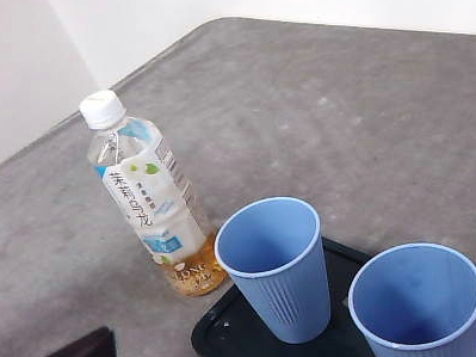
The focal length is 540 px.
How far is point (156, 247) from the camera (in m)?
0.471
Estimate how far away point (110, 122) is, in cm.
39.5
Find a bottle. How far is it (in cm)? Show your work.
Pixel: (135, 164)
Edge pixels: (122, 211), (182, 173)
Span in pixels = √((182 - 122)² + (211 - 173)²) = 71 px
Physical span ≈ 5.6 cm
Distance from the camera = focal length · physical span / span in pixels = 540 · 5.6 / 71 = 42.6 cm
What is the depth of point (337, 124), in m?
0.679
